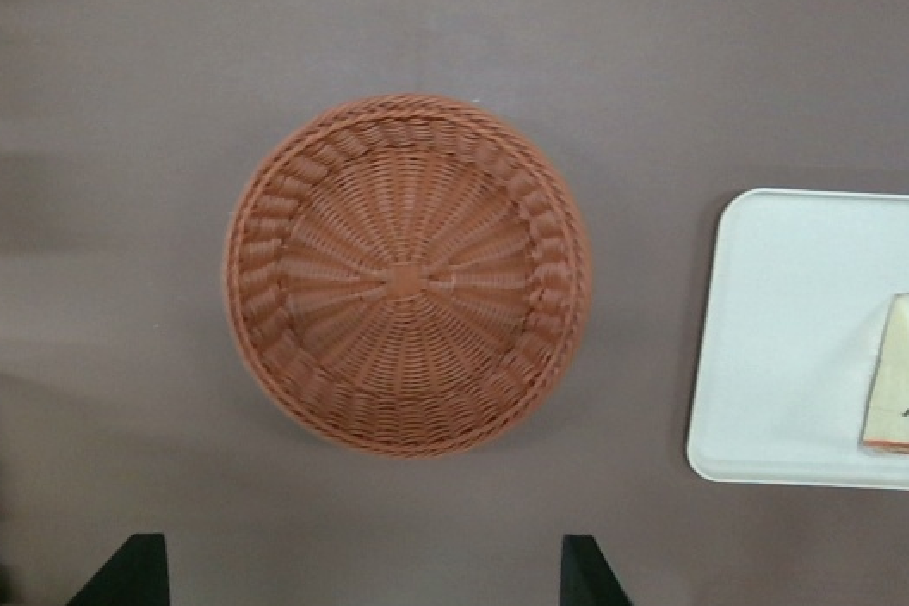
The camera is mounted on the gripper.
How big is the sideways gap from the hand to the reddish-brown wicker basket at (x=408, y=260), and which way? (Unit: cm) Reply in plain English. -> The left/right displacement of the reddish-brown wicker basket at (x=408, y=260) relative to the tool tip is 0.5 cm right.
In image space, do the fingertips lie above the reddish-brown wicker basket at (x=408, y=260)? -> No.
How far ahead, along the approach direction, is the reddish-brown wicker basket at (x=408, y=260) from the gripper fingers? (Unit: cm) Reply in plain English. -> The reddish-brown wicker basket at (x=408, y=260) lies ahead of the gripper tips, along the gripper axis, by 41.9 cm.
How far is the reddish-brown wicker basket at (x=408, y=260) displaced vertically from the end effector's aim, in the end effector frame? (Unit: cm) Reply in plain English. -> In the gripper frame, the vertical correction needed to align with the reddish-brown wicker basket at (x=408, y=260) is 4.3 cm up.
